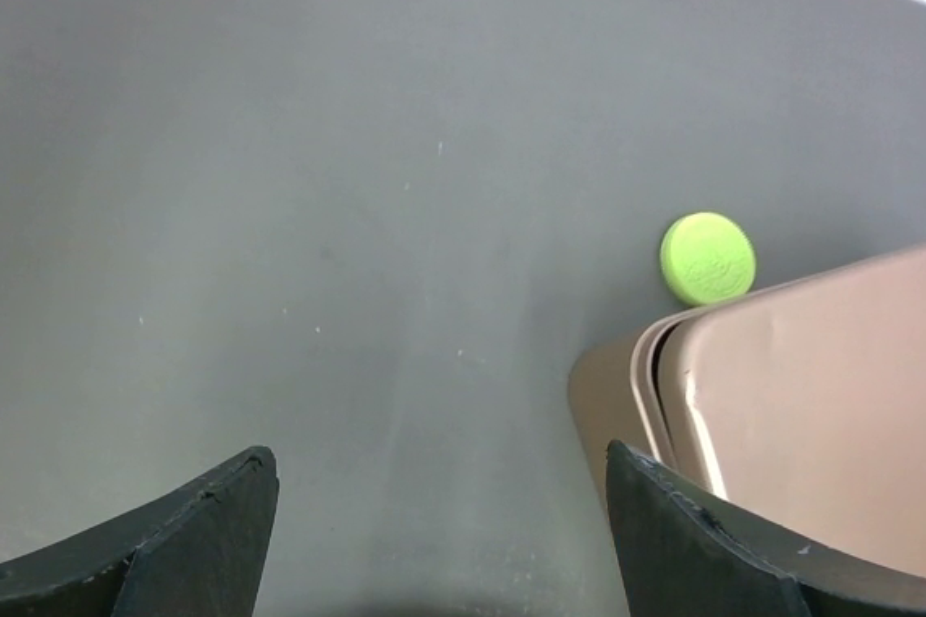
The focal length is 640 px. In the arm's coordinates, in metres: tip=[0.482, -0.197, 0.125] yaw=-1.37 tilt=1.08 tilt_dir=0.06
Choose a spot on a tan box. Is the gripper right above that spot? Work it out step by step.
Tan box: at (816, 427)
Going straight down, the gripper lands at: (376, 478)
Offset right in the picture ~ 0.132 m
Offset up in the picture ~ 0.014 m
Picture right, in the arm's axes = (cos(yaw), sin(yaw)) = (cos(-1.37), sin(-1.37)) = (0.199, -0.980)
Picture up, in the arm's axes = (-sin(yaw), cos(yaw)) = (0.980, 0.199)
Move = offset right * picture right + offset up * picture up = 0.132 * (0.199, -0.980) + 0.014 * (0.980, 0.199) = (0.040, -0.127) m
Target = tip + move = (0.482, -0.197) + (0.040, -0.127) = (0.522, -0.324) m
Distance to move = sqrt(0.040**2 + (-0.127)**2) = 0.133 m
Lined up (within 0.02 m)? 0.133 >= 0.02, so no
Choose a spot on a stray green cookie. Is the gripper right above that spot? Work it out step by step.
Stray green cookie: at (707, 258)
Going straight down, the gripper lands at: (376, 478)
Offset right in the picture ~ 0.146 m
Offset up in the picture ~ 0.098 m
Picture right, in the arm's axes = (cos(yaw), sin(yaw)) = (cos(-1.37), sin(-1.37)) = (0.199, -0.980)
Picture up, in the arm's axes = (-sin(yaw), cos(yaw)) = (0.980, 0.199)
Move = offset right * picture right + offset up * picture up = 0.146 * (0.199, -0.980) + 0.098 * (0.980, 0.199) = (0.125, -0.124) m
Target = tip + move = (0.482, -0.197) + (0.125, -0.124) = (0.607, -0.321) m
Distance to move = sqrt(0.125**2 + (-0.124)**2) = 0.176 m
Lined up (within 0.02 m)? 0.176 >= 0.02, so no
